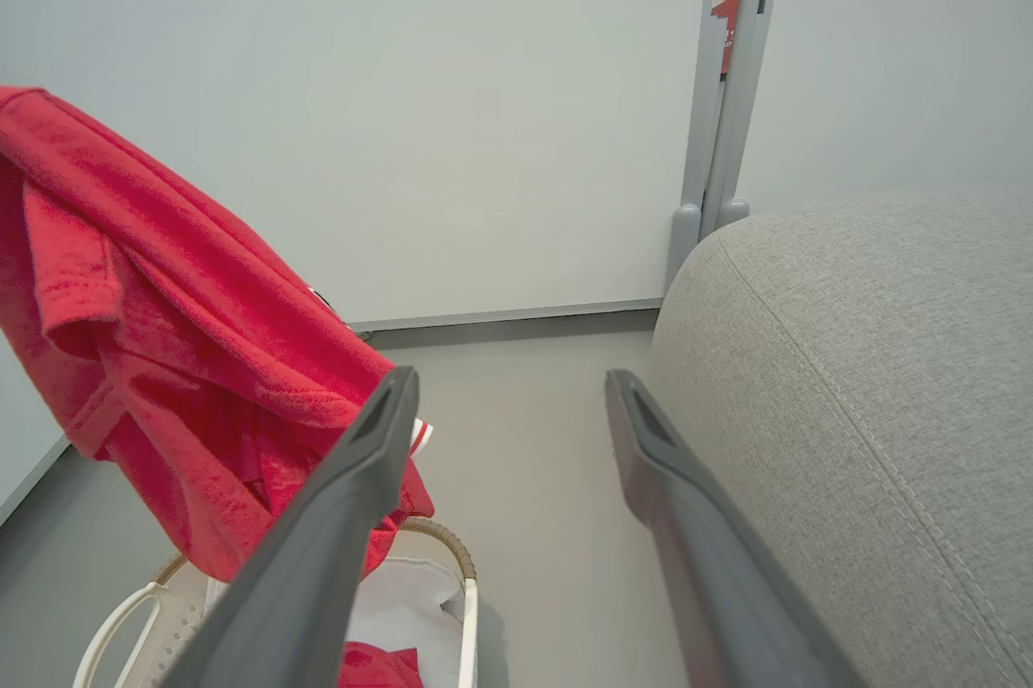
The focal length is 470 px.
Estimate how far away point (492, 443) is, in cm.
67.1
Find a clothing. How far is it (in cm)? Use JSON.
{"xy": [203, 374], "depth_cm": 18.4}
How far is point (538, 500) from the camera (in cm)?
59.3
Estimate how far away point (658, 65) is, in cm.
57.1
